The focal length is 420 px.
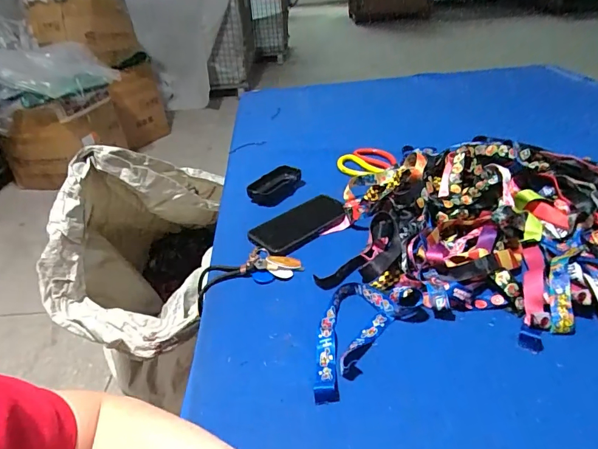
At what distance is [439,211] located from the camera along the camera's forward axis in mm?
593

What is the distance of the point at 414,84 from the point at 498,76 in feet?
0.83

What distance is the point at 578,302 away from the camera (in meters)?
0.46

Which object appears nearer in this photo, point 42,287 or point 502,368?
point 502,368

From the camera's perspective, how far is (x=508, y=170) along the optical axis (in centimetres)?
62.1

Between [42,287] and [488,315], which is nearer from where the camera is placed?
[488,315]

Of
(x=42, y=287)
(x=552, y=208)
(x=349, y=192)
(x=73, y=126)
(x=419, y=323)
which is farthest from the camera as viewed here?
(x=73, y=126)

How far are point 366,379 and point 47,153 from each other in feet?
8.09

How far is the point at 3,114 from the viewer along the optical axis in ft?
6.60

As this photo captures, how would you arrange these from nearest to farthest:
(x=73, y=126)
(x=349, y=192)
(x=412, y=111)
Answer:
(x=349, y=192) → (x=412, y=111) → (x=73, y=126)

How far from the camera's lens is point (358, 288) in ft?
1.69

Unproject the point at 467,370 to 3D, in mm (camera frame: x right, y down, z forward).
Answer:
(172, 149, 426)

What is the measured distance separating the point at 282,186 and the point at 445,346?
41.2 cm

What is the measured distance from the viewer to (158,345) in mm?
694

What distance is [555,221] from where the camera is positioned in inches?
22.64

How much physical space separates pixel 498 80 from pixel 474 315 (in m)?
1.08

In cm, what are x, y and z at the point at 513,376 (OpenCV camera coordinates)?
(21.5, 15.3, 41.6)

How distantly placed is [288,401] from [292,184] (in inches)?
17.29

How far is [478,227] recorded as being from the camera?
0.58 metres

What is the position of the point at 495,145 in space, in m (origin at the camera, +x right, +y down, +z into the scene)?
(0.310, -0.124, 0.655)

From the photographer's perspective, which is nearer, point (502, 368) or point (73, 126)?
point (502, 368)

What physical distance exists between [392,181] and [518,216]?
0.20 metres

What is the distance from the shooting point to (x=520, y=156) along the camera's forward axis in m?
0.63
